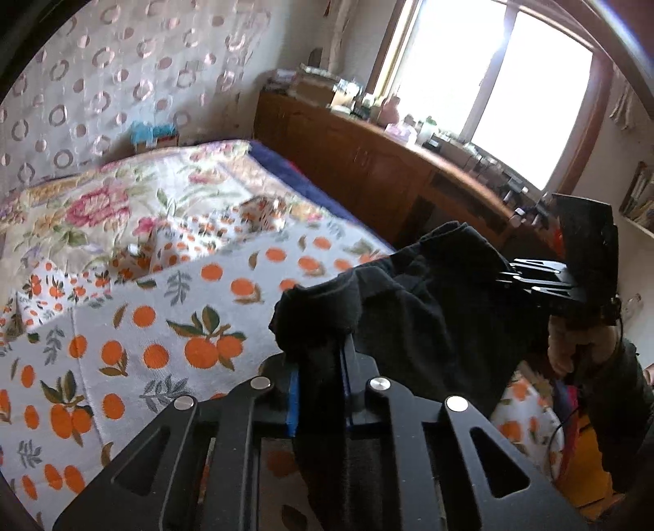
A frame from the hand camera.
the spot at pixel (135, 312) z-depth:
0.5 ft
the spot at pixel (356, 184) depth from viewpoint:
4.5 ft
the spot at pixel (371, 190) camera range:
4.3 ft
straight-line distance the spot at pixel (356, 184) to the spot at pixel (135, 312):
4.5 ft
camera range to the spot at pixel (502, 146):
3.5 ft
